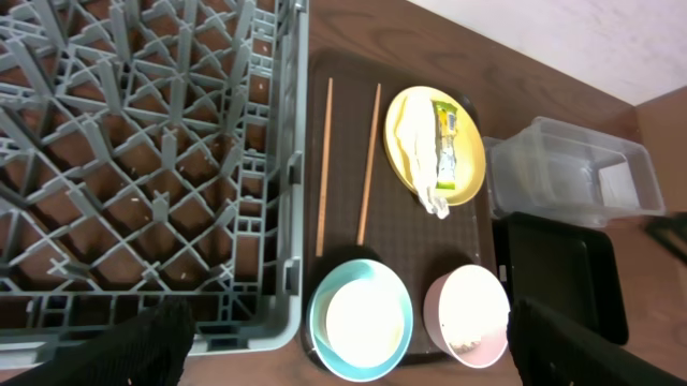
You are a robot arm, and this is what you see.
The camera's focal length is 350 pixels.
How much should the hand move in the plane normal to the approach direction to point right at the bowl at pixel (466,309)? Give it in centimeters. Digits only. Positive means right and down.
[15.8, 26.5]
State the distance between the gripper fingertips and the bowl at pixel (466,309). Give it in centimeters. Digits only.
41.2
